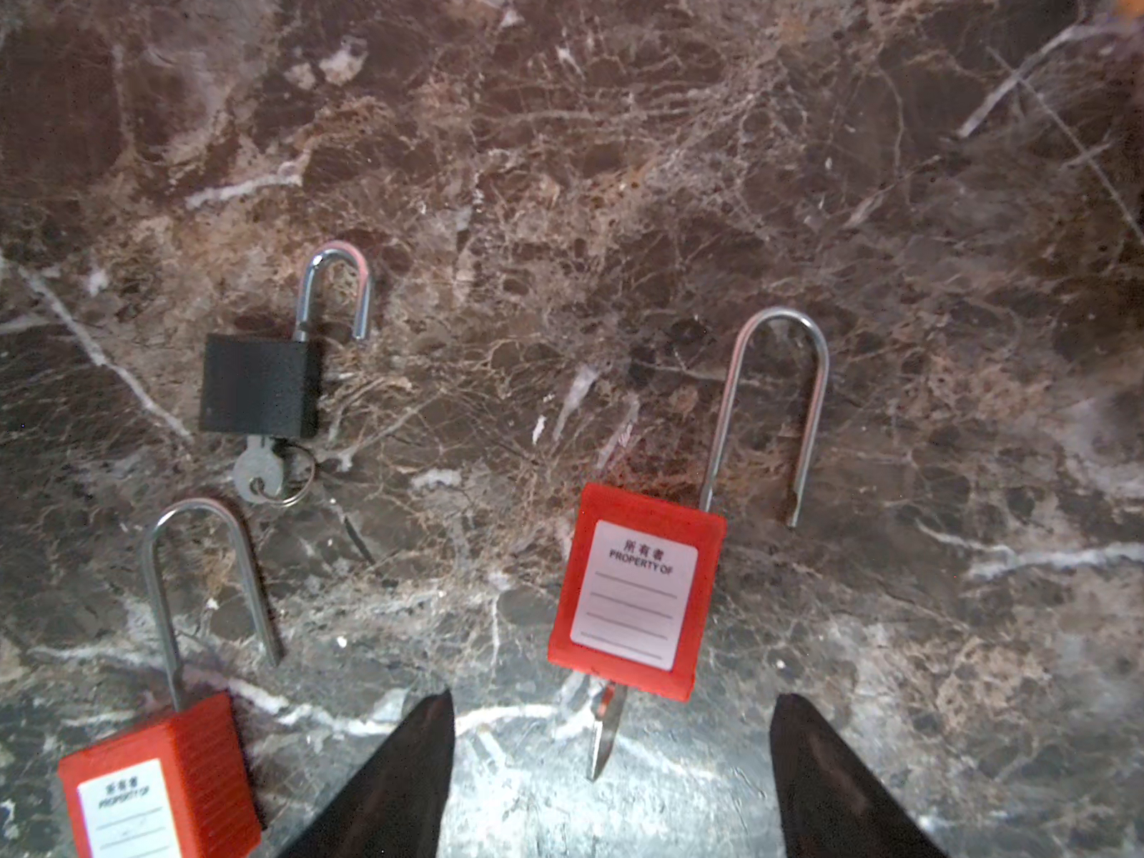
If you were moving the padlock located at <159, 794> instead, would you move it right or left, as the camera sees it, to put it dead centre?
Right.
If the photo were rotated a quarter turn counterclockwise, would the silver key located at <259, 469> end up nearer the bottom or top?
Bottom.
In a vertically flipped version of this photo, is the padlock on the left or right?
Left.
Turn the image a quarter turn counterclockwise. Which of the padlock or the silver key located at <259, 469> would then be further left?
The silver key.
